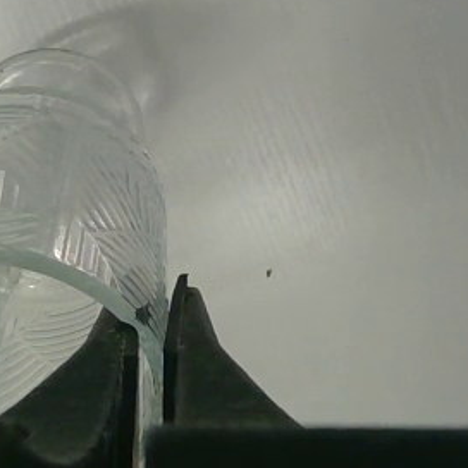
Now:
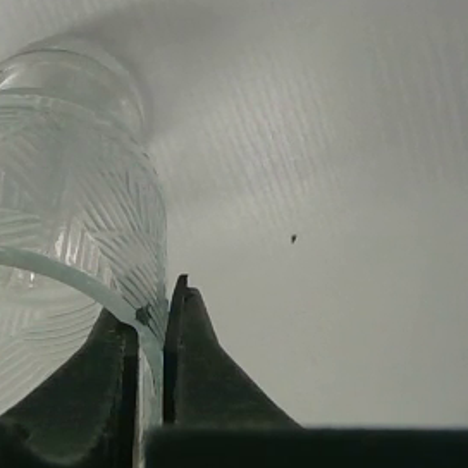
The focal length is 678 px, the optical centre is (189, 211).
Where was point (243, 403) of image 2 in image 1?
on the gripper
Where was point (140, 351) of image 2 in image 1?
on the gripper
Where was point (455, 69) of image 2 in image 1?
[407, 112]
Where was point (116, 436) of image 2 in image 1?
on the gripper
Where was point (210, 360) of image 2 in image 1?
on the gripper
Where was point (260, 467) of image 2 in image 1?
on the gripper
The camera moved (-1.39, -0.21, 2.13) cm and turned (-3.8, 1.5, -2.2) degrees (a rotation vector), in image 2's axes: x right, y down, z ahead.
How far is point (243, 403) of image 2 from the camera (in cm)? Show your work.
Same point in image 1: it moves with the camera, so can't triangulate
Depth ≈ 8.4 cm
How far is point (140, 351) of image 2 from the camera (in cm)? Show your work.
Same point in image 1: it moves with the camera, so can't triangulate
Depth ≈ 10.5 cm
